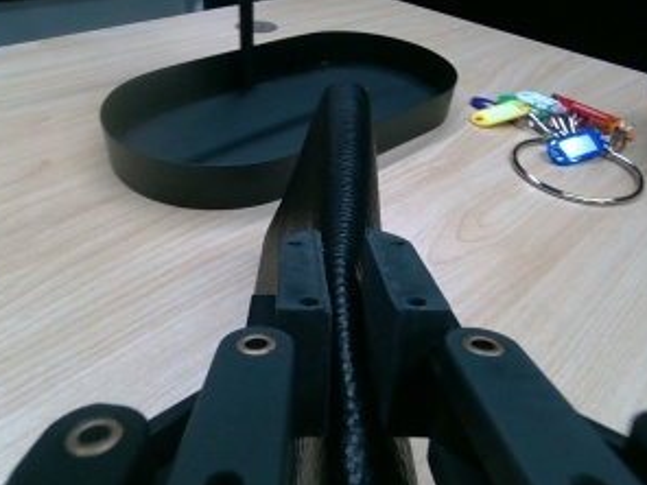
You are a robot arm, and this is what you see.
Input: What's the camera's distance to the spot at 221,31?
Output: 0.533 m
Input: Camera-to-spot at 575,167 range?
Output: 0.353 m
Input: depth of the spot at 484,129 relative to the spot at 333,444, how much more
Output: 0.306 m
